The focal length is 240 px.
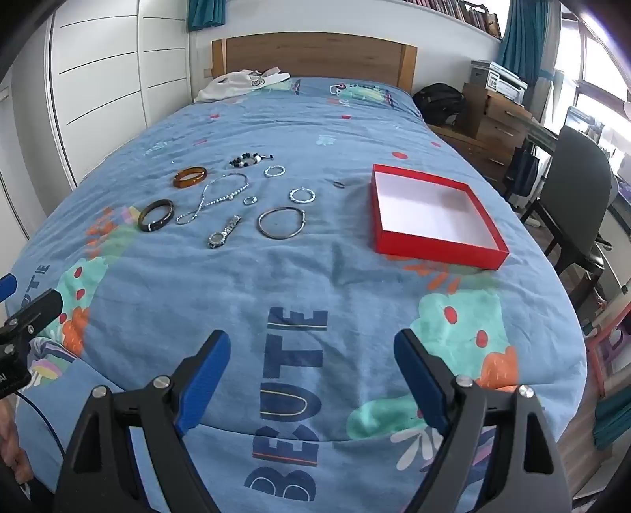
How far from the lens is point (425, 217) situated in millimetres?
372

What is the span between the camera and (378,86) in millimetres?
1190

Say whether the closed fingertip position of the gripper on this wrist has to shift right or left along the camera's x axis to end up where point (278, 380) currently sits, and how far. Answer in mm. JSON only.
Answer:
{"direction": "left", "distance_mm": 33}

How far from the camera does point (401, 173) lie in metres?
0.416

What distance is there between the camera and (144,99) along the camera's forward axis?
3.334 feet

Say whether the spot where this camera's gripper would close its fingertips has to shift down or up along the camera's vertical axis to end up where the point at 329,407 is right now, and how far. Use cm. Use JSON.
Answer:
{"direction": "down", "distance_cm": 9.3}

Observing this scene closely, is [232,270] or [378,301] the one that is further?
[232,270]

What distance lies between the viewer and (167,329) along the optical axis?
0.731 ft

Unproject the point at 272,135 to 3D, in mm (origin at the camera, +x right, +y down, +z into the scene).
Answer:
(-109, -361, 599)

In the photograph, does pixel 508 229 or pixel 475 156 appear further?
pixel 475 156

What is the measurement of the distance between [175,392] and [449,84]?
2.214 m

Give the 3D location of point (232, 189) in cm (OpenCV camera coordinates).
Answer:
(-14.1, -13.4, 39.6)

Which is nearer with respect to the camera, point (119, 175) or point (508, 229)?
point (508, 229)

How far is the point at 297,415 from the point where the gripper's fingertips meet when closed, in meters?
0.118

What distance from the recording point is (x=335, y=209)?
1.179 feet

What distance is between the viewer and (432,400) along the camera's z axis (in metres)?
0.068

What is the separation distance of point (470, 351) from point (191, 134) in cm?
87.6

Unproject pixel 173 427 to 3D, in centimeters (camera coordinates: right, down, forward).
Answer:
(-4.0, 4.7, 5.0)

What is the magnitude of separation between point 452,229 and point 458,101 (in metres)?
1.604

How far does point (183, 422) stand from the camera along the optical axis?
0.057 metres

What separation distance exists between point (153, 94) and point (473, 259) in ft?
6.380

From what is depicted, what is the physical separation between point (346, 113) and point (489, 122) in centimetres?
121.2

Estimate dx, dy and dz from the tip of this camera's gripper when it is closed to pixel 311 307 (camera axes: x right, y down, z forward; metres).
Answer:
(-0.002, 0.007, 0.123)

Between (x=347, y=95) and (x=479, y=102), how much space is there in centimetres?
99.6

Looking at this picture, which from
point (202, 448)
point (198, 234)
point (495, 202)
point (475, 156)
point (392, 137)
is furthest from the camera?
point (475, 156)

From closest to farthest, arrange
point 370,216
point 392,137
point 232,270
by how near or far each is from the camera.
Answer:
point 232,270 < point 370,216 < point 392,137

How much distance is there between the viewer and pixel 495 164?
1.344 metres
